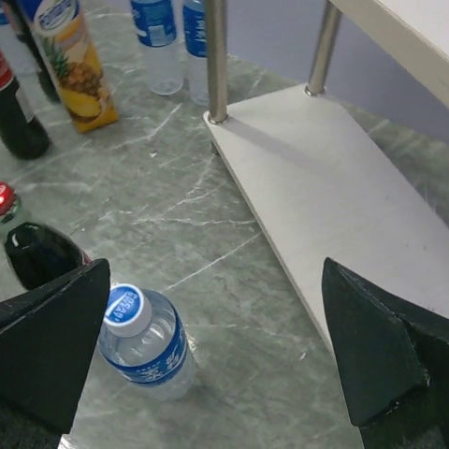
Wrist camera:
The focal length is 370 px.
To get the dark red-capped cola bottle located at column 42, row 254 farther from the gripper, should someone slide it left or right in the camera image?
left
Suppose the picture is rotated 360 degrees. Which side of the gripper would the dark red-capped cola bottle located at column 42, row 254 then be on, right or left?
left
